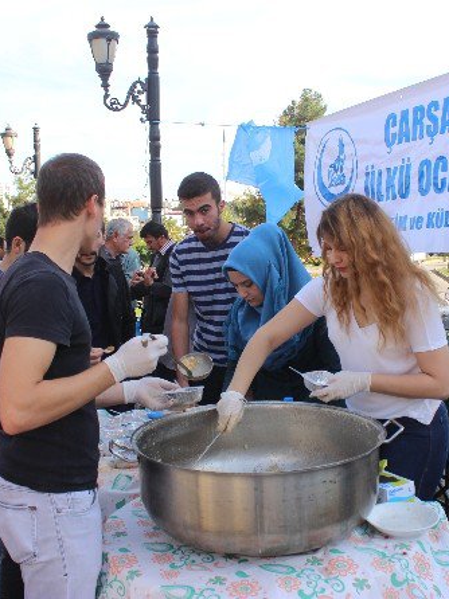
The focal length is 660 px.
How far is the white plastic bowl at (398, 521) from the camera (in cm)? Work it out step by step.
Edge pixels: (365, 521), (440, 515)
Actual span ≈ 17.7 cm
Span in the image = √((440 − 365)² + (521 − 515)²) = 75 px
Depth = focal length × actual span ÷ span in the image = 660 × 17.7 ÷ 75 = 155.8 cm
